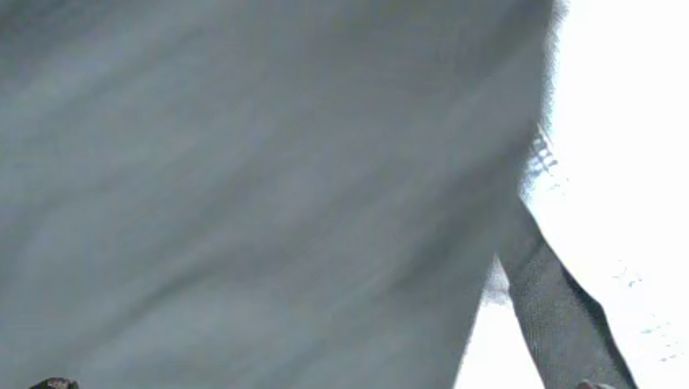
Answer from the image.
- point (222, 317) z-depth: 21.5 centimeters
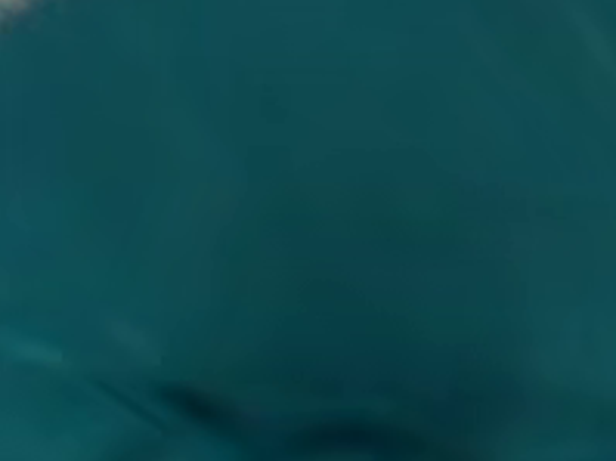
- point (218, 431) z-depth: 21.9 centimeters
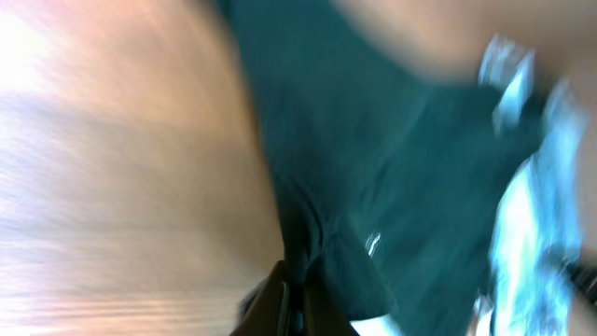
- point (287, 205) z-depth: 26.7 centimeters
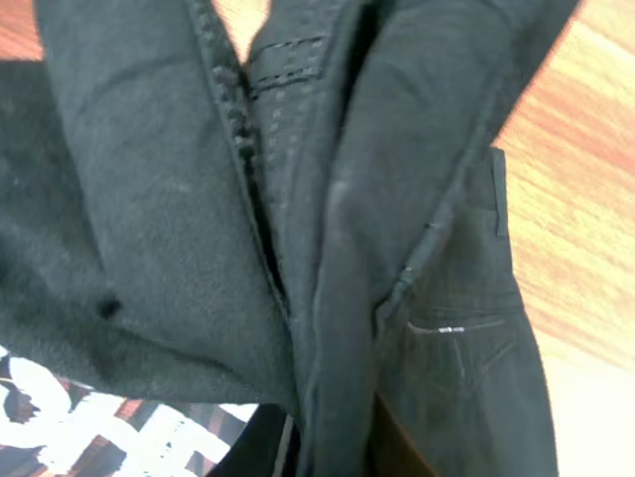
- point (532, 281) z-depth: 28.5 centimeters
